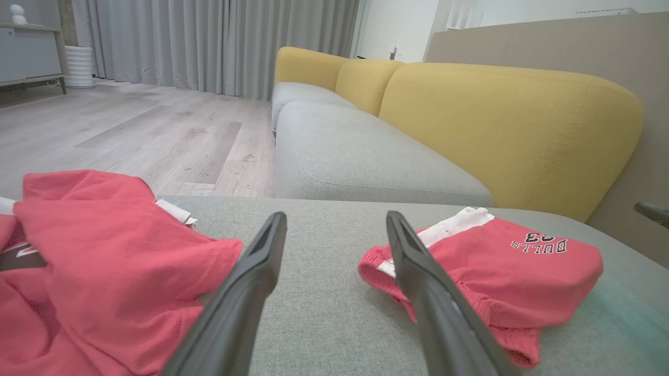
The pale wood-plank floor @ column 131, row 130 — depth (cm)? 151.0 cm.
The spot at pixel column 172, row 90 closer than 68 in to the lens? No
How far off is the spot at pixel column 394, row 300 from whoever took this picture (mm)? 223 mm or so.
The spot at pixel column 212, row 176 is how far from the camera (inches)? 46.3 in or so.
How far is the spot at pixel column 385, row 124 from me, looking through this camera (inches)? Estimated at 47.7 in.
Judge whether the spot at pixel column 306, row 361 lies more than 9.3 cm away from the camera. Yes
